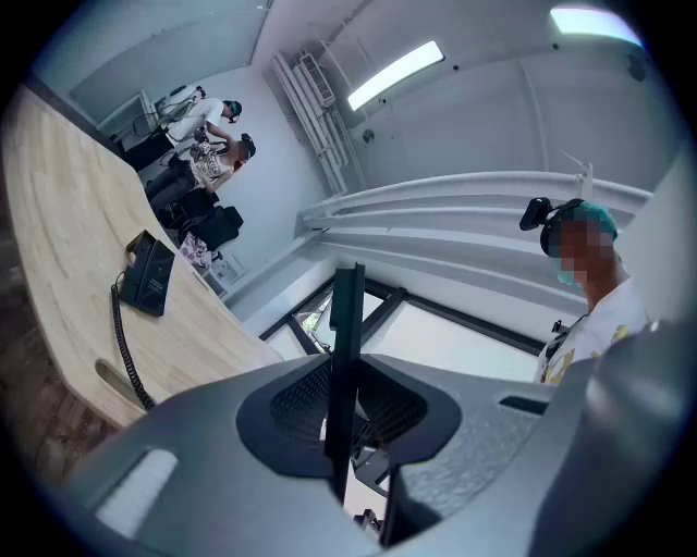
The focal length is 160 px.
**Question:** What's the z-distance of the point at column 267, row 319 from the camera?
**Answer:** around 5.4 ft

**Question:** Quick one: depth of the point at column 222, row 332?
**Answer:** around 1.8 ft

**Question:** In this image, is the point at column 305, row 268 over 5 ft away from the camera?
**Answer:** yes

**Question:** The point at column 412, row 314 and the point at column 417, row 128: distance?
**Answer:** around 7.2 ft

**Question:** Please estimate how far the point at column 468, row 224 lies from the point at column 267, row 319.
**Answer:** around 6.3 ft

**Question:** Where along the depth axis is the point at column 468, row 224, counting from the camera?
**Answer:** around 2.6 ft

